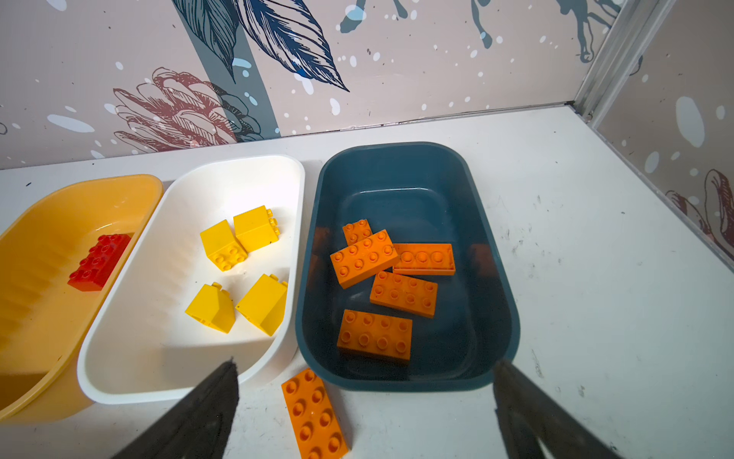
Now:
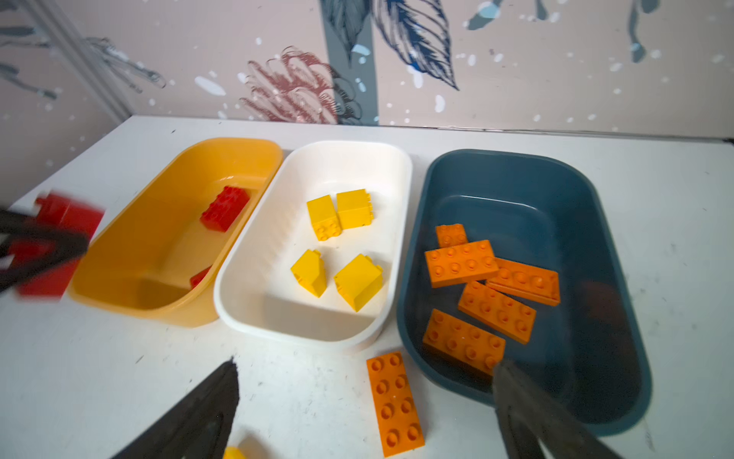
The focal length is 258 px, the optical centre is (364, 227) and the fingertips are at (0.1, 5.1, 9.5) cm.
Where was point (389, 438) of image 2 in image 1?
[311, 458]
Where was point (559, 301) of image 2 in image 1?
[455, 269]
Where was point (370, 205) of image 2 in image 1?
[272, 220]
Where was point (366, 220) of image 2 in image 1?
[272, 237]
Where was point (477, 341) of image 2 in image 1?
[387, 329]
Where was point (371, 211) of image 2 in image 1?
[276, 227]
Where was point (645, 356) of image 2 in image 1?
[512, 297]
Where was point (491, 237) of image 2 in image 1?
[394, 225]
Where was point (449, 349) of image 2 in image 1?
[362, 345]
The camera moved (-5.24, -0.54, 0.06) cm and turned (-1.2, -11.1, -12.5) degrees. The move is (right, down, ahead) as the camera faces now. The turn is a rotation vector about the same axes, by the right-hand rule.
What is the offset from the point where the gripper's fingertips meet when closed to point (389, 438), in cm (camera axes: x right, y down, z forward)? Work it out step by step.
Match in image 1: (311, 458)
Lens distortion: small
Without the rotation = (311, 458) rotated by (1.2, 11.1, 12.5) degrees = (317, 429)
Disparity in x = 317 - 389 = -72 px
Pixels from centre = 317 - 364 = -47 px
Depth = (focal length * move right - pixels from centre * move ahead) / disparity = (258 * (-5.24) - (-47) * 0.06) / (-72) = (-1351.92 - (-2.82)) / (-72) = -1349.1 / (-72) = 18.7 cm
Right of the camera: about 1.8 cm
Down from the camera: about 14.3 cm
From the fingertips = (right, down, depth) - fingertips = (1.8, 14.3, 18.7) - (0.1, 5.1, 9.5) = (1.7, 9.2, 9.2) cm
Between the fingers? no
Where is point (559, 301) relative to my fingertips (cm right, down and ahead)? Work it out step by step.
Match in image 1: (455, 269)
Lens distortion: small
Without the rotation = (455, 269) rotated by (1.2, 11.1, 12.5) degrees = (503, 293)
Disparity in x = 503 - 559 = -56 px
Pixels from centre = 503 - 364 = 139 px
Depth = (focal length * move right - pixels from centre * move ahead) / disparity = (258 * (-5.24) - 139 * 0.06) / (-56) = (-1351.92 - 8.34) / (-56) = -1360.26 / (-56) = 24.3 cm
Right of the camera: about 18.4 cm
Down from the camera: about 6.5 cm
From the fingertips = (right, down, depth) - fingertips = (18.4, 6.5, 24.3) - (0.1, 5.1, 9.5) = (18.3, 1.4, 14.8) cm
Between the fingers? no
